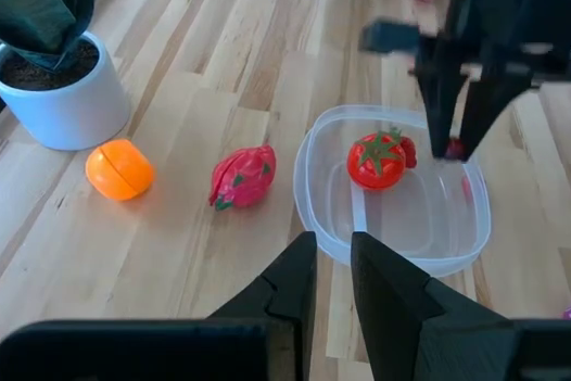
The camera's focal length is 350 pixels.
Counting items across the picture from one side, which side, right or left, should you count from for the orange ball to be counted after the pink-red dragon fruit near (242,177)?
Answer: right
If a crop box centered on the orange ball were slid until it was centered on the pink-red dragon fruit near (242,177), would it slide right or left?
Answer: right
